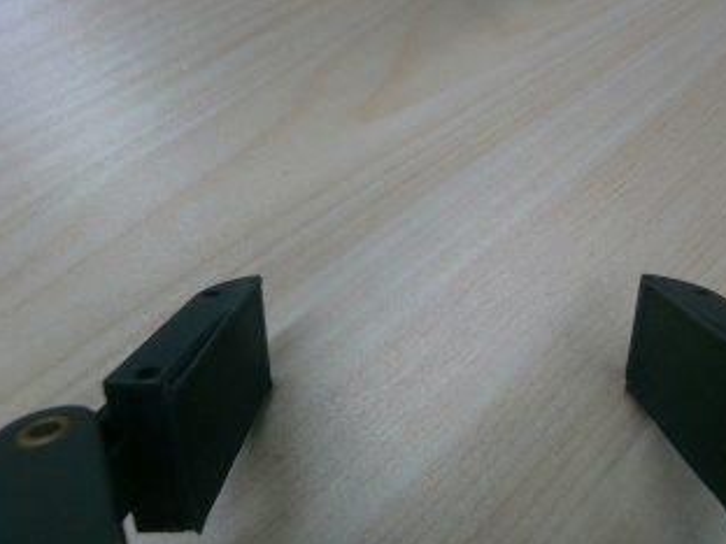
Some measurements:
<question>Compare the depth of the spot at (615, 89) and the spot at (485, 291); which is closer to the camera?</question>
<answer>The spot at (485, 291)</answer>
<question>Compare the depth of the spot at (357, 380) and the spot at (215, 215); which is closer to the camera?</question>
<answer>The spot at (357, 380)</answer>
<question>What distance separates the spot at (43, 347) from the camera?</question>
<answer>Approx. 11.3 cm</answer>
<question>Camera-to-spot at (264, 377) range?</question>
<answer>Approx. 10.1 cm</answer>
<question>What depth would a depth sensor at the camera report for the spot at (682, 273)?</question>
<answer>Approx. 11.2 cm</answer>
